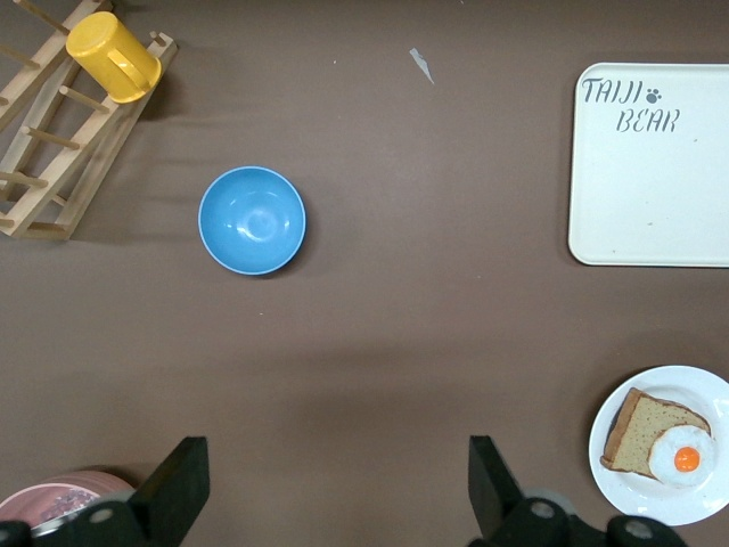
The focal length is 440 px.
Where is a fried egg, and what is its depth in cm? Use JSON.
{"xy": [681, 458], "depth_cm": 57.4}
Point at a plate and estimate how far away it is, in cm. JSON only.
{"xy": [649, 198], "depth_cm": 59.0}
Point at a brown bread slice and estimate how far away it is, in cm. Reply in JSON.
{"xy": [646, 416], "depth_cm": 57.6}
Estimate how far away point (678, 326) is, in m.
0.603
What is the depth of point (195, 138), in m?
0.592
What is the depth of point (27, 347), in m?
0.614
